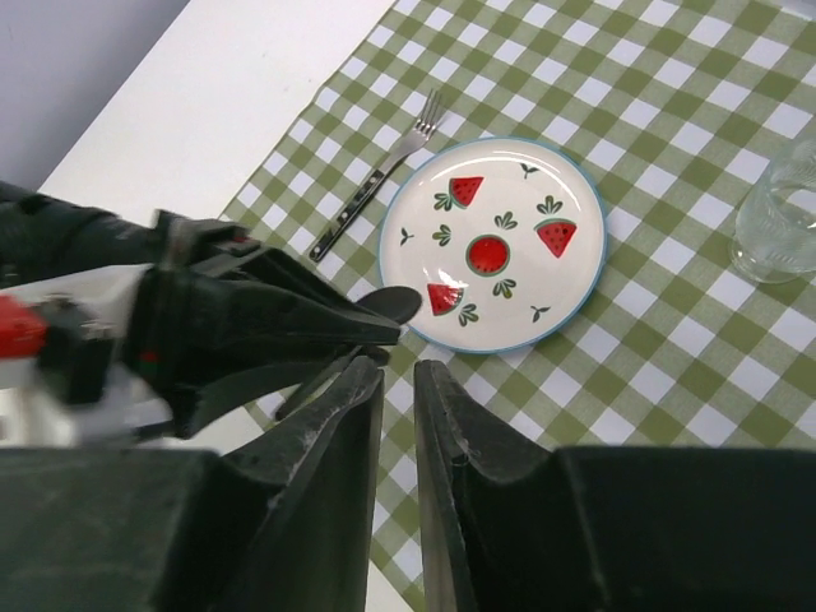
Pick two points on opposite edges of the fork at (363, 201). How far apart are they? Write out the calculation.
Actual size ≈ 21.1 cm
Edge pixels: (318, 261), (440, 101)
Size in the image = sqrt((440 - 318)^2 + (261 - 101)^2) = 201 px
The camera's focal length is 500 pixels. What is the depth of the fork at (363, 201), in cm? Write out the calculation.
Depth = focal length * actual size / size in the image = 500 * 21.1 / 201 = 52.5 cm
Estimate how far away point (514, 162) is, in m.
0.468
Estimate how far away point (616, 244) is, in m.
0.427
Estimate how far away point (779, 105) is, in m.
0.410
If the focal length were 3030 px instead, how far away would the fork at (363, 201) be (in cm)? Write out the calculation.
Depth = focal length * actual size / size in the image = 3030 * 21.1 / 201 = 318.1 cm
